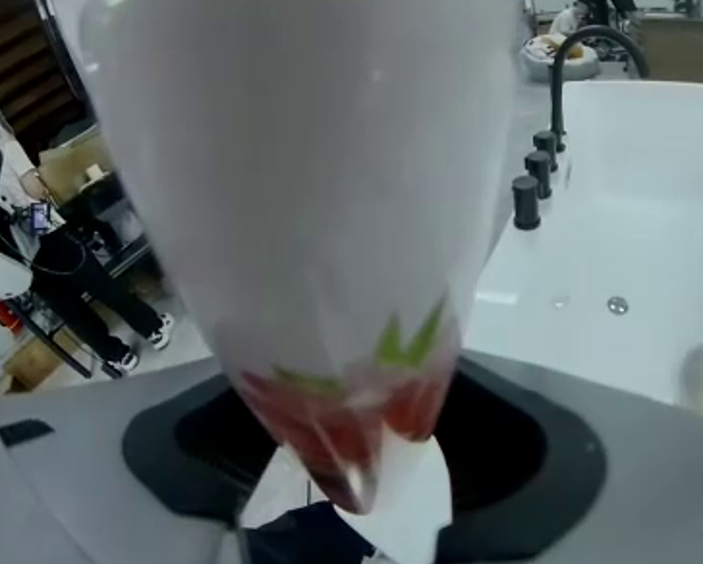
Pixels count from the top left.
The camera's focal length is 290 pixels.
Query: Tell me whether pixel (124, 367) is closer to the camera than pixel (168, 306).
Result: yes
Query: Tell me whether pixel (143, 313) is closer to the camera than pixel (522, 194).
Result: no
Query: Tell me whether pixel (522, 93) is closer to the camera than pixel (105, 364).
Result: no
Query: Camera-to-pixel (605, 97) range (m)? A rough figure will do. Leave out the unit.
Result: 0.7
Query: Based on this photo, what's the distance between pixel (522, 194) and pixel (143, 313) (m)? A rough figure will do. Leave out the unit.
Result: 1.8
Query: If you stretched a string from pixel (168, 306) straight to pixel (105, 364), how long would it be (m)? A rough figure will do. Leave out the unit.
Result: 0.5
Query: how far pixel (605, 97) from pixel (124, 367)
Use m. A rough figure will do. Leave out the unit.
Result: 2.6
